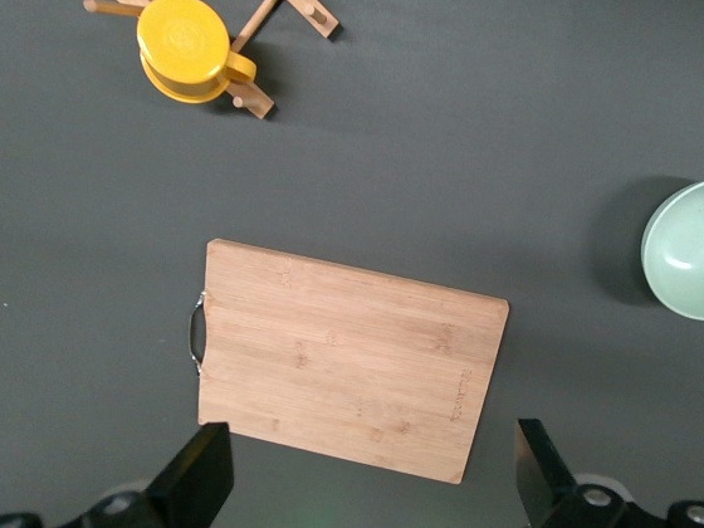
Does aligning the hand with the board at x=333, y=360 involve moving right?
no
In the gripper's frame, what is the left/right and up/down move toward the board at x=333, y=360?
left by 7.2 cm, down by 7.6 cm
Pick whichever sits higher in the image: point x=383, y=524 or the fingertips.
the fingertips
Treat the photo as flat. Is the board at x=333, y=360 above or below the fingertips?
above
